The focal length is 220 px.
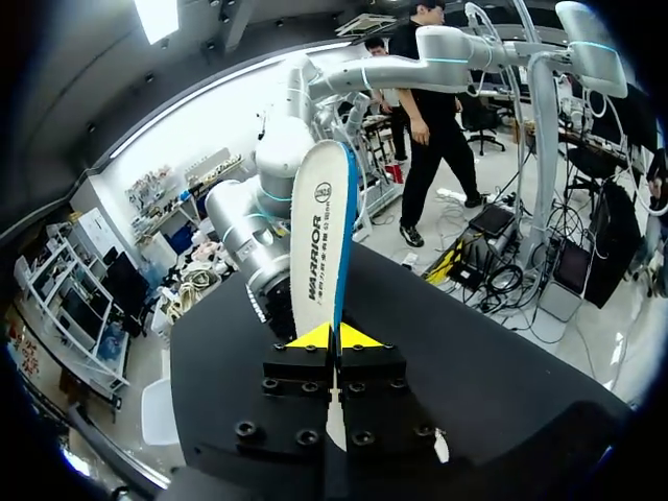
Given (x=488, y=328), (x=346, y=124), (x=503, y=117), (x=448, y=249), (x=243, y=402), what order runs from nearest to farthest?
(x=488, y=328)
(x=243, y=402)
(x=448, y=249)
(x=346, y=124)
(x=503, y=117)

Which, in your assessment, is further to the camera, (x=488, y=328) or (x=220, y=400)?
(x=220, y=400)

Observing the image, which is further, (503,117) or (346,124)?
(503,117)

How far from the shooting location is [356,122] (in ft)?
5.489

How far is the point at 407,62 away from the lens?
37.3 cm

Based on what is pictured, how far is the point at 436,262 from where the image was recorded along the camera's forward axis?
134.5cm

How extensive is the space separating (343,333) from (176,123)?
4.742m

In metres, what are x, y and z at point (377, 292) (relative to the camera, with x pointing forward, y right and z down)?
(0.440, 0.084, 0.096)

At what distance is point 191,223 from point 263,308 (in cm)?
416.4

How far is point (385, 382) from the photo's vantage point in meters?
0.070

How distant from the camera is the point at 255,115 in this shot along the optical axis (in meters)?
3.738

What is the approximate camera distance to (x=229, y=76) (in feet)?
9.563

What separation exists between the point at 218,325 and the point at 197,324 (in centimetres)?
11.1

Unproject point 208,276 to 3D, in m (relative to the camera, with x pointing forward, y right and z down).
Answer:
(1.140, -0.754, 0.178)

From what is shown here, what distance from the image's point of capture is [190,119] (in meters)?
3.017

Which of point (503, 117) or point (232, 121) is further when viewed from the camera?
point (232, 121)

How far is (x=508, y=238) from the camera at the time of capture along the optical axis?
93.4 cm

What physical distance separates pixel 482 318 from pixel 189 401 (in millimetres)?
672

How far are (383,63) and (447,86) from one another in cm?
16.6

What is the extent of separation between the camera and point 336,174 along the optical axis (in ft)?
0.379

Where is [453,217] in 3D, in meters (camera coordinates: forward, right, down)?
(1.642, 0.974, -0.235)

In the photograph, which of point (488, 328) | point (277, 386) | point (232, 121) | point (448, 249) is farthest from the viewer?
point (232, 121)

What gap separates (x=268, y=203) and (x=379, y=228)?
62.24 inches
